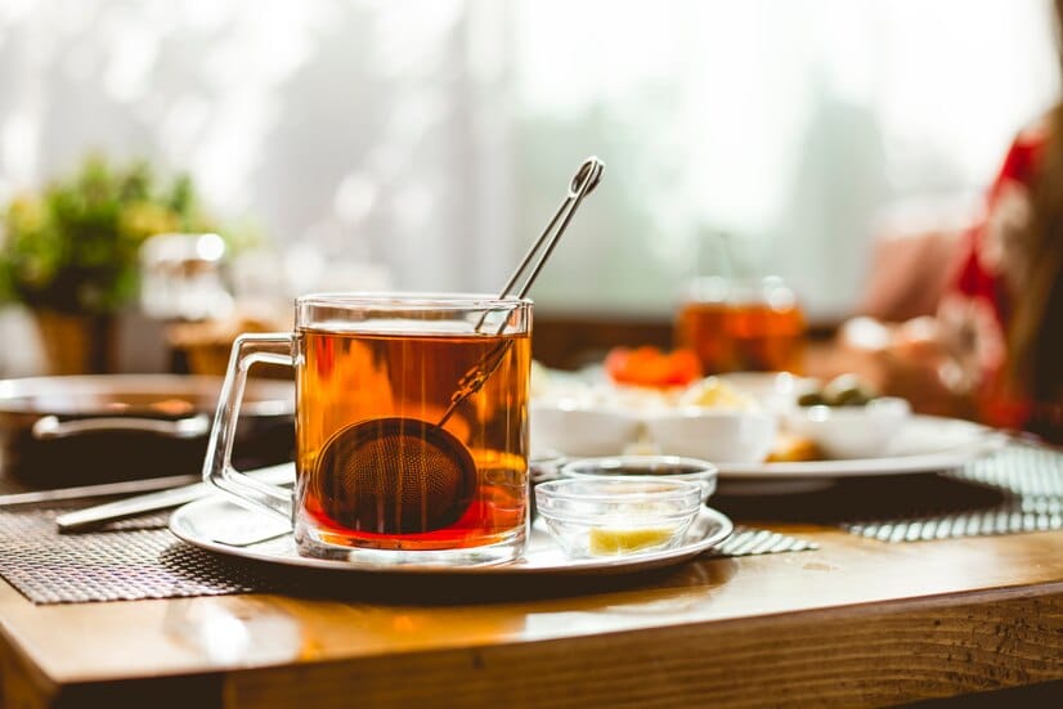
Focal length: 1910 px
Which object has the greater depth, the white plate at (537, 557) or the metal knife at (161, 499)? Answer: the metal knife
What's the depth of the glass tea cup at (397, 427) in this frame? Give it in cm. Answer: 64.0cm
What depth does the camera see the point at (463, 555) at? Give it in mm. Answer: 637mm
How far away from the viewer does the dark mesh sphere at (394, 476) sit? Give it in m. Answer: 0.636m
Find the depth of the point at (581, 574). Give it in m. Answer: 0.626m
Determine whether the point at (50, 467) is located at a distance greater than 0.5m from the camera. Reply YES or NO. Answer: YES
